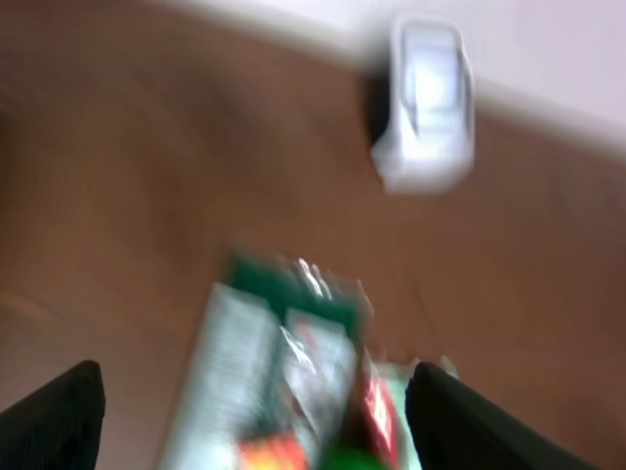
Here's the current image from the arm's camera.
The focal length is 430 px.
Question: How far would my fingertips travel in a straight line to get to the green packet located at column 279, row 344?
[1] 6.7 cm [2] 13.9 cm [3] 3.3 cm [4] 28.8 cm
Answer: 4

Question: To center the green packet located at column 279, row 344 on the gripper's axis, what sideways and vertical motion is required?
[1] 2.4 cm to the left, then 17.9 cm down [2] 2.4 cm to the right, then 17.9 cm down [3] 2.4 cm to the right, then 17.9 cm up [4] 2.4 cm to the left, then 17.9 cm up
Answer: 2

